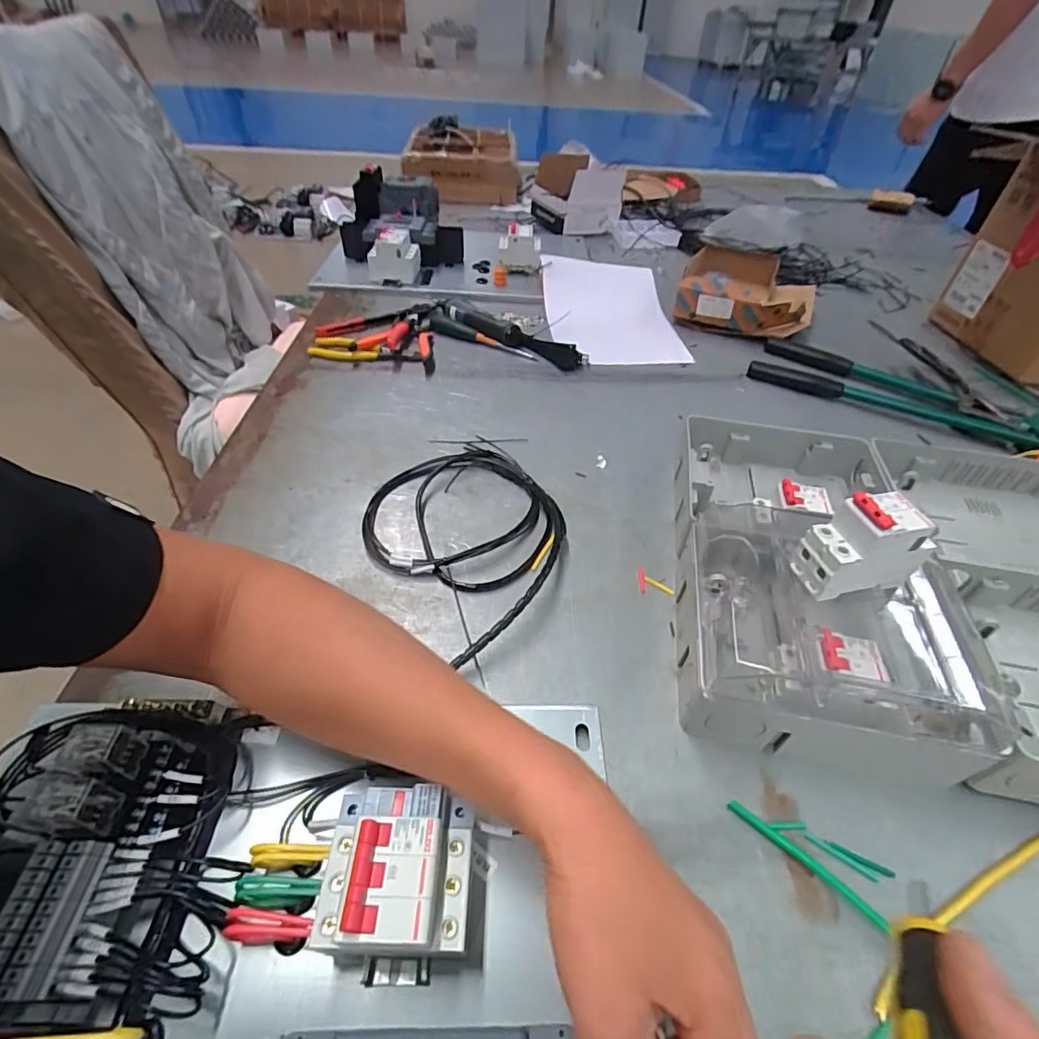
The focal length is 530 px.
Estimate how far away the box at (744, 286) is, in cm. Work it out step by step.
Endpoints: (679, 282), (814, 306)
Physical span ≈ 24.4 cm
Span in pixels = √((814 − 679)² + (306 − 282)²) = 137 px
Depth = focal length × physical span ÷ span in pixels = 530 × 24.4 ÷ 137 = 94.4 cm
